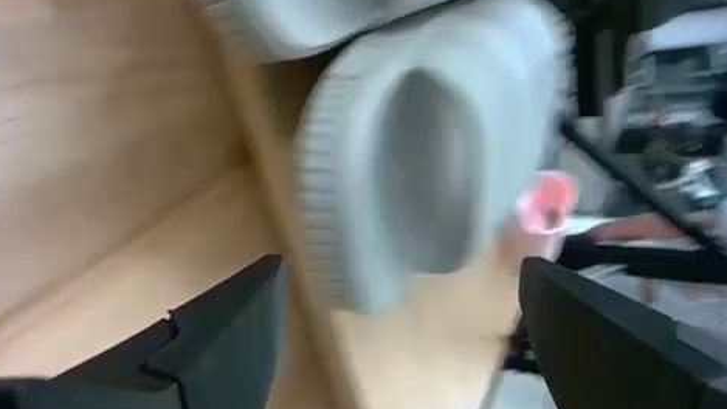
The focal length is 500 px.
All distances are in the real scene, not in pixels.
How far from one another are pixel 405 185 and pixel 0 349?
0.135 m

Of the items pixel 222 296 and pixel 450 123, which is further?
pixel 450 123

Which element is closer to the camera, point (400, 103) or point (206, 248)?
point (400, 103)

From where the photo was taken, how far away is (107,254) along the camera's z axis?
0.176 m

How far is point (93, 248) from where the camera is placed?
0.564 ft

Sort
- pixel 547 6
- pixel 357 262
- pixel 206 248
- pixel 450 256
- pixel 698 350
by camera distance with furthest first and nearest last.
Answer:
pixel 547 6 → pixel 206 248 → pixel 450 256 → pixel 357 262 → pixel 698 350

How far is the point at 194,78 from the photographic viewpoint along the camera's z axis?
0.205 meters

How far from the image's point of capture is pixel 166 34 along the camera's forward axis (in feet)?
0.633

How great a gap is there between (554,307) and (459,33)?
0.111m

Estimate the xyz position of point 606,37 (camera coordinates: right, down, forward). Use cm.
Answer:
(28.6, -19.6, 58.4)

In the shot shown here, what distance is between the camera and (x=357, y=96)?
15.2cm

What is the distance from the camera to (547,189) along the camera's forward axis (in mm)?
602

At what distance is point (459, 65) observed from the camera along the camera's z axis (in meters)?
0.161

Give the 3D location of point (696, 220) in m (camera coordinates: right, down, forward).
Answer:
(0.424, 0.021, 0.638)

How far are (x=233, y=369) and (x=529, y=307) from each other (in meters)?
0.059

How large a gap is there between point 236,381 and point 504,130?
0.129 meters

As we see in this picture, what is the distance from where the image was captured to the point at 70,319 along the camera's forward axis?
6.55 inches

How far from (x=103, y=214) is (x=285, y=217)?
0.212 feet

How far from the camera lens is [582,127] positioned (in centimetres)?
64.5

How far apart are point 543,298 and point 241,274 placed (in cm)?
5.7

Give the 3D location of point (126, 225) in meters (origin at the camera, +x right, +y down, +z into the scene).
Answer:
(-0.087, 0.008, 0.182)

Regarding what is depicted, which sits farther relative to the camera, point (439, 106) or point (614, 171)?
point (614, 171)

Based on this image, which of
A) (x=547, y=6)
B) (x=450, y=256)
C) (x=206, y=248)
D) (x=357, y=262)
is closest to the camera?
(x=357, y=262)
